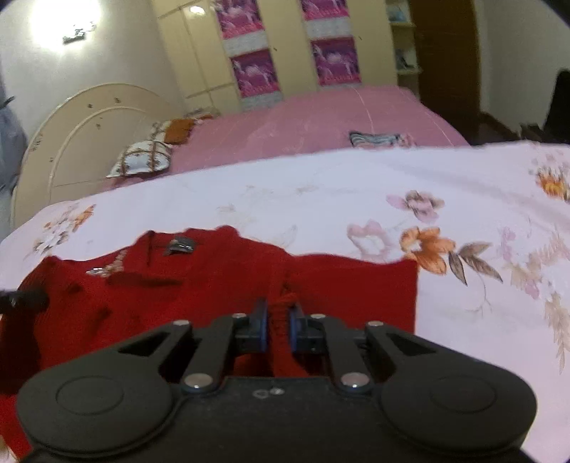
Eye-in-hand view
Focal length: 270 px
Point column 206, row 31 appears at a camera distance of 1.78 meters.
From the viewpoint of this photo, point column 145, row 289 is 0.20 meters away.
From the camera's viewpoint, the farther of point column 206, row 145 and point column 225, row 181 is point column 206, row 145.
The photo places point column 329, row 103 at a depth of 1.39 meters.
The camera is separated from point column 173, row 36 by 1.80 meters.
